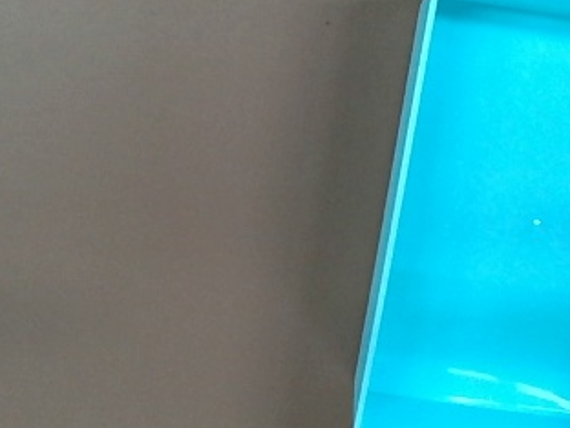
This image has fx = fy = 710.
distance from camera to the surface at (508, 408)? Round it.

55 cm

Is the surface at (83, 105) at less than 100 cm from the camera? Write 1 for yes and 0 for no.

1

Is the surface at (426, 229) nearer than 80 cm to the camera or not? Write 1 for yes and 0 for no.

1

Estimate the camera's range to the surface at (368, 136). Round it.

51 cm

